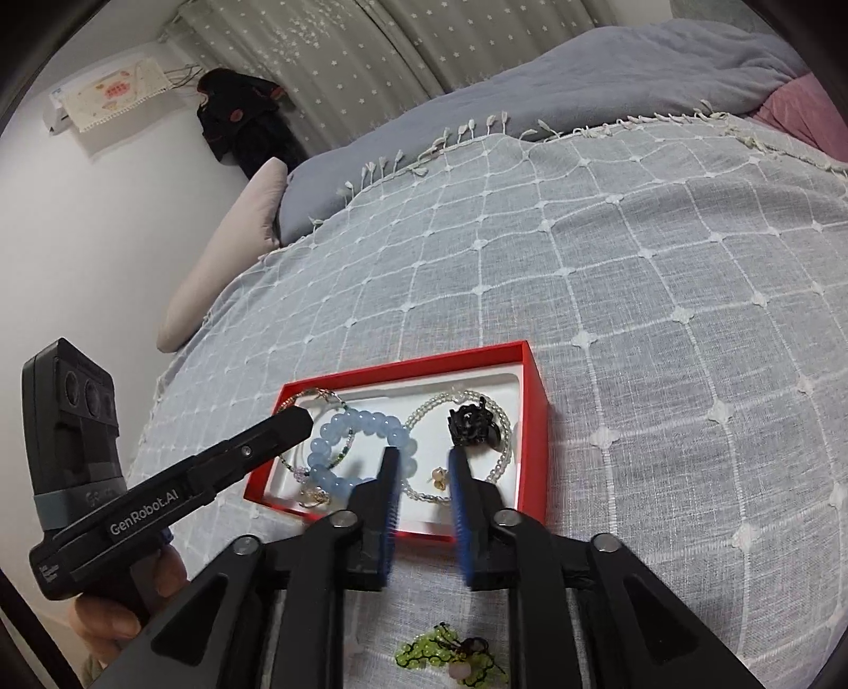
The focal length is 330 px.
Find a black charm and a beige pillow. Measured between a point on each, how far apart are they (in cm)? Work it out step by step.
Black charm: pixel (472, 424), depth ≈ 14.6 cm
Beige pillow: pixel (243, 238), depth ≈ 69.4 cm
Difference in the image plane ≈ 61.6 cm
Depth difference = 69.4 − 14.6 = 54.8 cm
Total distance = √(difference in the image plane² + depth difference²) = √(61.6² + 54.8²) = 82.4 cm
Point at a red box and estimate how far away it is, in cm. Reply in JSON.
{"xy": [531, 453], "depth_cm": 12.6}
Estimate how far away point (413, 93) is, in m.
1.44
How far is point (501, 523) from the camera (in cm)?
7.9
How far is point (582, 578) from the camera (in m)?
0.06
